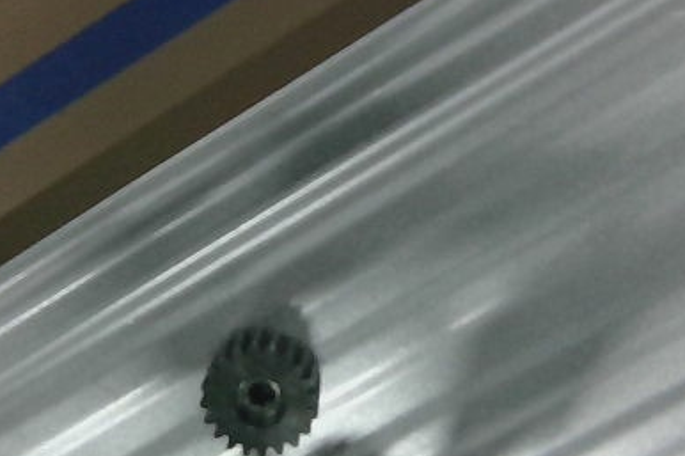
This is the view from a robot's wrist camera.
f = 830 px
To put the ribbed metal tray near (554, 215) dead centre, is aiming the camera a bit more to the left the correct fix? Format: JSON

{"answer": "no"}

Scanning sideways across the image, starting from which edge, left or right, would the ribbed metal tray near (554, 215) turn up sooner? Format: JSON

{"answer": "right"}

